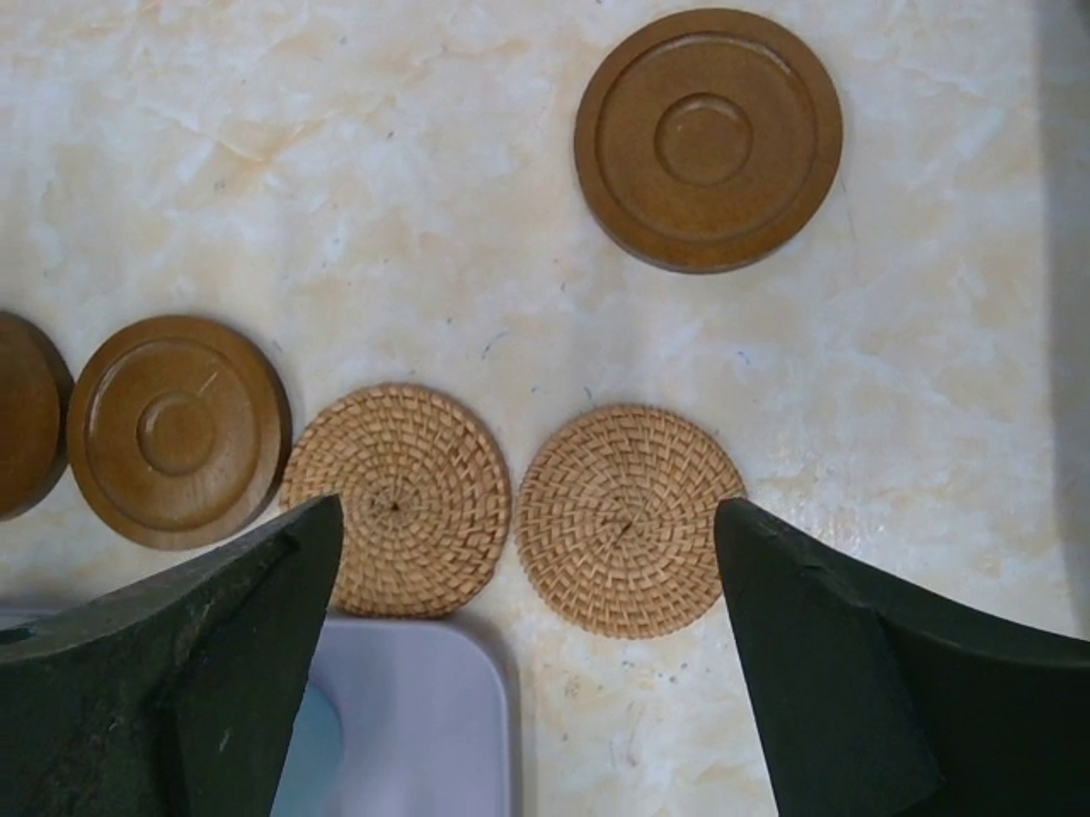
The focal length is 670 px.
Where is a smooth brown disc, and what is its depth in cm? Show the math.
Location: (179, 417)
Endpoints: (179, 317), (179, 548)
Size in pixels = 548 - 317 = 231 px
Real size ≈ 10.8 cm
Distance = focal length × real size / size in pixels = 670 × 10.8 / 231 = 31.3 cm
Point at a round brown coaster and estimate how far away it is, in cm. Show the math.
Location: (709, 131)
Endpoints: (610, 236), (803, 43)
Size in pixels = √((803 - 610)² + (236 - 43)²) = 273 px
Real size ≈ 11.0 cm
Distance = focal length × real size / size in pixels = 670 × 11.0 / 273 = 27.0 cm
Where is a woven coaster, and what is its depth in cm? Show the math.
Location: (622, 492)
Endpoints: (599, 632), (650, 409)
Size in pixels = √((650 - 599)² + (632 - 409)²) = 229 px
Real size ≈ 9.8 cm
Distance = focal length × real size / size in pixels = 670 × 9.8 / 229 = 28.7 cm
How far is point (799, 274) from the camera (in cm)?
28.0
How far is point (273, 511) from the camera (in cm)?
31.1
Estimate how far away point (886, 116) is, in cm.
27.6
